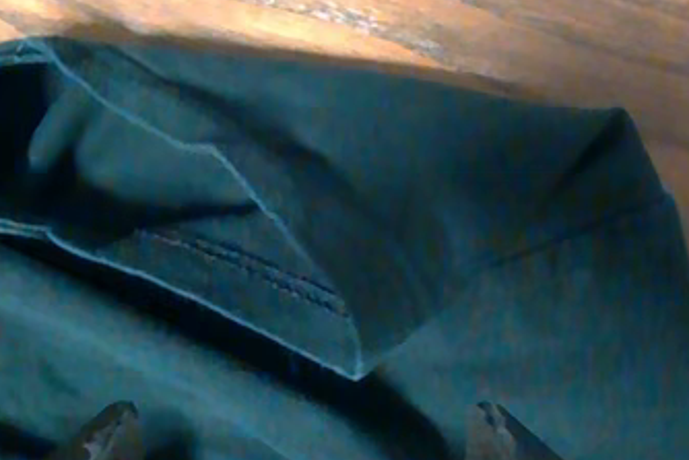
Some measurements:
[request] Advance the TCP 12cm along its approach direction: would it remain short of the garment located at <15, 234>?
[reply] no
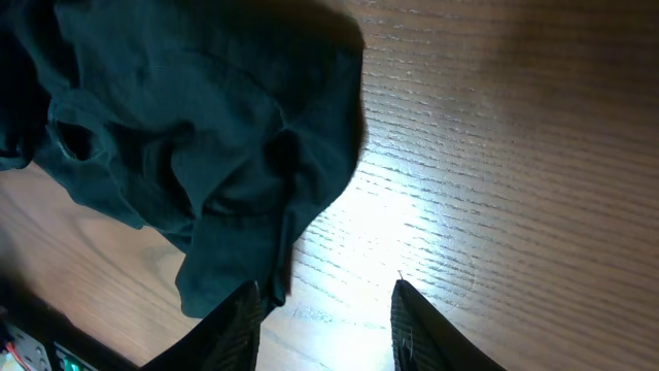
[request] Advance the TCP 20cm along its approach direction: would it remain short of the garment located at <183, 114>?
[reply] no
